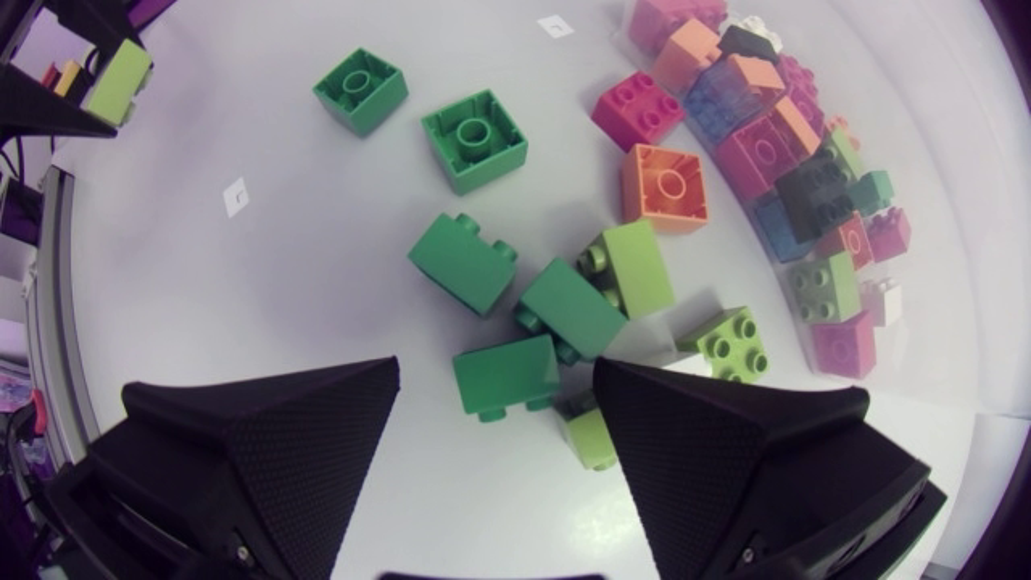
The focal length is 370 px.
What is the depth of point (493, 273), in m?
0.12
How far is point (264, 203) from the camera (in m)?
0.15
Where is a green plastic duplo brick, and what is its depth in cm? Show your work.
Pixel: (506, 376)
Edges: (460, 391), (556, 369)
Apparent span = sqrt((556 - 460)**2 + (391 - 369)**2) = 98 px
Actual span ~ 3.0 cm
Depth = focal length * actual span / apparent span = 370 * 3.0 / 98 = 11.3 cm
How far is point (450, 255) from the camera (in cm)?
11.6
